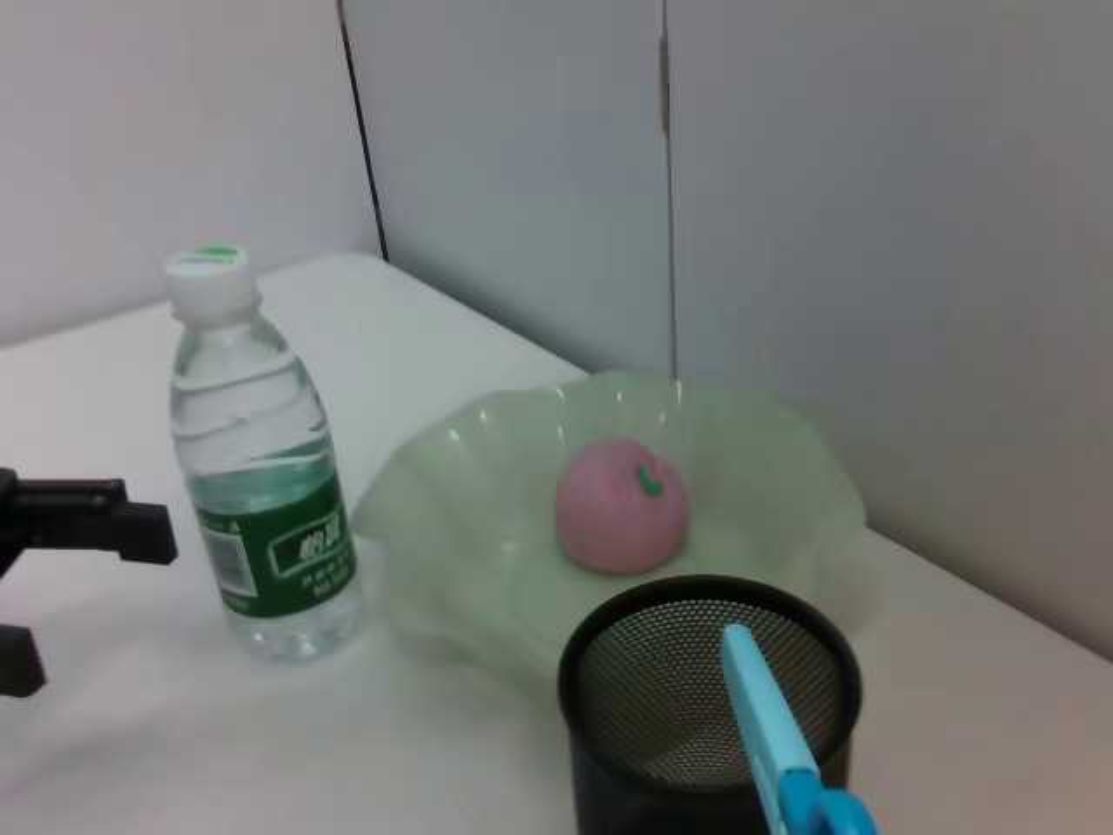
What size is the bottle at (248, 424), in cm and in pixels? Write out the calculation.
Physical span ≈ 17.8 cm
Edge pixels: (209, 247), (300, 658)
Apparent span = sqrt((300 - 209)^2 + (658 - 247)^2) = 421 px
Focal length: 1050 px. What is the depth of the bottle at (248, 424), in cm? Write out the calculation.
Distance = focal length * physical span / apparent span = 1050 * 17.8 / 421 = 44.4 cm
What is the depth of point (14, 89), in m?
0.735
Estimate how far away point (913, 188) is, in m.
0.437
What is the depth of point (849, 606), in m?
0.468
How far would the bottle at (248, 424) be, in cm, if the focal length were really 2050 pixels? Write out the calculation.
Distance = focal length * physical span / apparent span = 2050 * 17.8 / 421 = 86.7 cm
